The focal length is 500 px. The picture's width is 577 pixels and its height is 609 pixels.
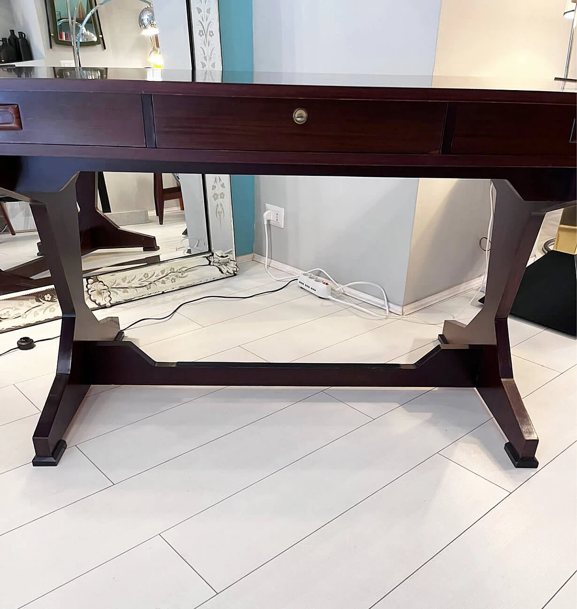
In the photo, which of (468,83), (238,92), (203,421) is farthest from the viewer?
(203,421)

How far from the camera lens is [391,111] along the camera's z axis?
0.88 meters

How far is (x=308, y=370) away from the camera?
1.33 meters

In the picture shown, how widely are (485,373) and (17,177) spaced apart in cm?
119

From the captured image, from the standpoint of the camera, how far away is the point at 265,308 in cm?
189

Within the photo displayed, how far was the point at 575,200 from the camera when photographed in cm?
103

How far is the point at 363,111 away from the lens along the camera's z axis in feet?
2.88

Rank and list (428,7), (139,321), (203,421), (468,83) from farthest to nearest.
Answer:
(139,321)
(428,7)
(203,421)
(468,83)

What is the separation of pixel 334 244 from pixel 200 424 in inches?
40.1

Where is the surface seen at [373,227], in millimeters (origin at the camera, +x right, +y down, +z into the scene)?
(314, -286, 1859)

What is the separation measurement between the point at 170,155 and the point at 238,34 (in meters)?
1.37

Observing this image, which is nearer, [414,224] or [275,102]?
[275,102]

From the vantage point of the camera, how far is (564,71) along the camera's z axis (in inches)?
78.0

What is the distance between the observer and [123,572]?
87 centimetres

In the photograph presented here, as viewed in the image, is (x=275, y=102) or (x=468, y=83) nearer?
(x=275, y=102)

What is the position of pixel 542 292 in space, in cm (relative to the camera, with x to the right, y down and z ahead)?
(100, -5, 198)

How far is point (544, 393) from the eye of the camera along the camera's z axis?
1408 mm

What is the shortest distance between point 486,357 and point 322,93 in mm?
822

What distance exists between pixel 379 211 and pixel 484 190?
452mm

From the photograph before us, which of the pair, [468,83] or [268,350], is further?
[268,350]

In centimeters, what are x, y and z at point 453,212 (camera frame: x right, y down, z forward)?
(61, -34, 186)

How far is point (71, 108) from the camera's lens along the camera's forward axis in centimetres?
86

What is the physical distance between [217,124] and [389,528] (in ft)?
2.68
